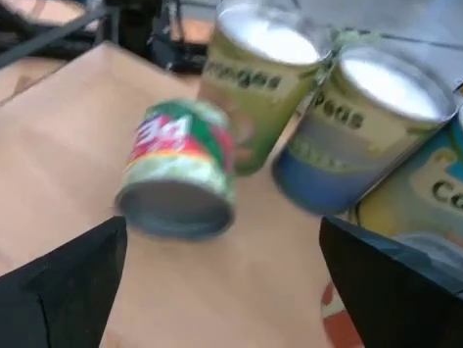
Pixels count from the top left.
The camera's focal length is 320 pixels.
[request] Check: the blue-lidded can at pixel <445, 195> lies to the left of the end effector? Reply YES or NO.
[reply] NO
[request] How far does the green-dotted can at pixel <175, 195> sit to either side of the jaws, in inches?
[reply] left 0.9
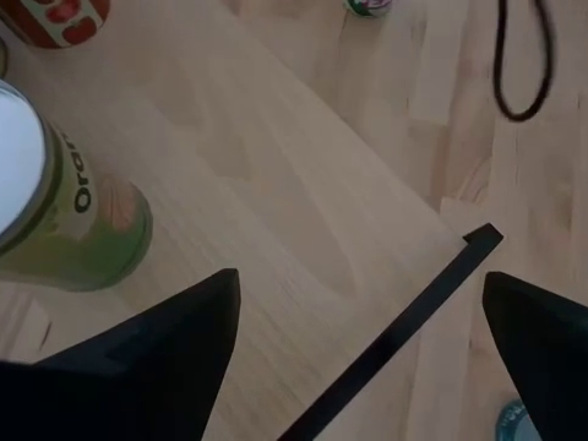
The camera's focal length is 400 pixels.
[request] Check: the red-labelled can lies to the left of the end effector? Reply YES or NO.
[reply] YES
